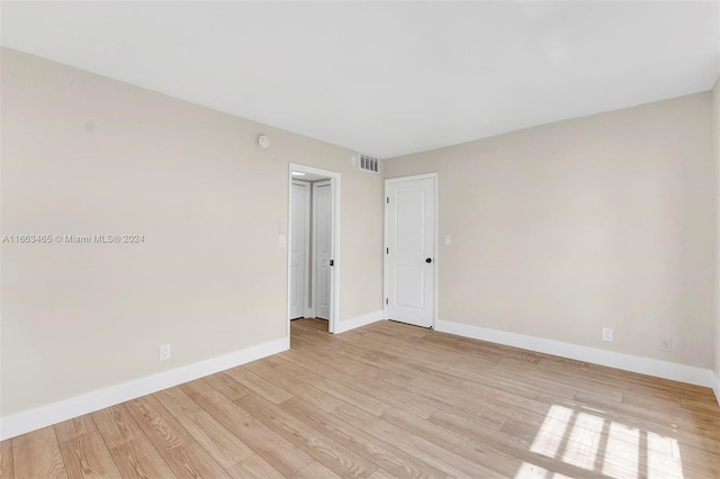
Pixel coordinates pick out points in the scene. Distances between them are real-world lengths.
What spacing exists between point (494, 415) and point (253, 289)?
254 cm

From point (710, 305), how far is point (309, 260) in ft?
15.2

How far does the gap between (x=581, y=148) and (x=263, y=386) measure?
399cm

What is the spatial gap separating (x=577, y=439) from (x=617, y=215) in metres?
2.21

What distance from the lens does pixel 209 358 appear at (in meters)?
2.97

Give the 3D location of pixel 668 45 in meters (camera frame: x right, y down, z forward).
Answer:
(2.07, -1.30, 2.04)

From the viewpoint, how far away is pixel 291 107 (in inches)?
118

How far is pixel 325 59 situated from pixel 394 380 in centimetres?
277

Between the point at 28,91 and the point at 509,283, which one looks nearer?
the point at 28,91

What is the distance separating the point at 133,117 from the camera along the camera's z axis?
253 centimetres

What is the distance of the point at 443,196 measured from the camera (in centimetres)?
436

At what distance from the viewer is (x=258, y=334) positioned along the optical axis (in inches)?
132

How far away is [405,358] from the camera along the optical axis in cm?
338

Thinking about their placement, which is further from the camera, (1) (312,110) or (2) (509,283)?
(2) (509,283)

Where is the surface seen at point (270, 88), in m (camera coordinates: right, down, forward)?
(-0.77, -1.31, 2.62)

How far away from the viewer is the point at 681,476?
170 centimetres

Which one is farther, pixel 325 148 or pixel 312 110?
pixel 325 148

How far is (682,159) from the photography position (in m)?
2.77

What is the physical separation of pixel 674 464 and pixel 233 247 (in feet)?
12.0

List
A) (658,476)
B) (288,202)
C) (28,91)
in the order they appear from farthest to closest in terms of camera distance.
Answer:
1. (288,202)
2. (28,91)
3. (658,476)

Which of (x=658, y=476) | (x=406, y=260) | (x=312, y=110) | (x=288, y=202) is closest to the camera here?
(x=658, y=476)

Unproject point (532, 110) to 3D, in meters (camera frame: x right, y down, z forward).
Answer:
(1.76, -1.31, 3.09)

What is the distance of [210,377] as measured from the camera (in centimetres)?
290
